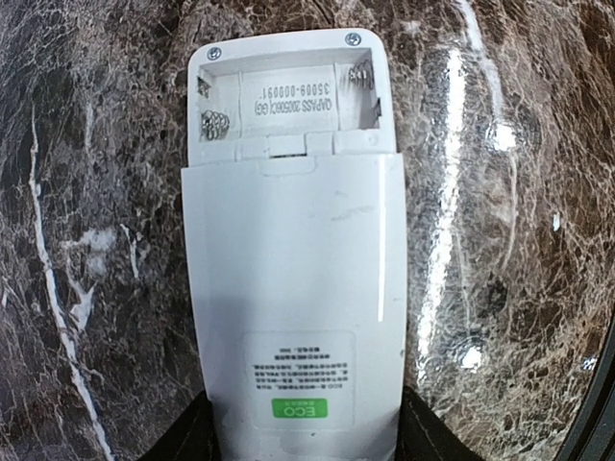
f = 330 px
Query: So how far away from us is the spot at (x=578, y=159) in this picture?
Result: Around 8.3 cm.
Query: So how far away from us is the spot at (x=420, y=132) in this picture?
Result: Around 8.8 cm.
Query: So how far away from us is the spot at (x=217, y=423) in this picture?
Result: Around 8.2 cm.
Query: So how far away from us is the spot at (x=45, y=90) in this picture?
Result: Around 9.8 cm.
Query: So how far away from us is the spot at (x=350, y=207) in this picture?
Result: Around 7.4 cm.
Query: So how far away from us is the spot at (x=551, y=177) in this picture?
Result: Around 8.5 cm.
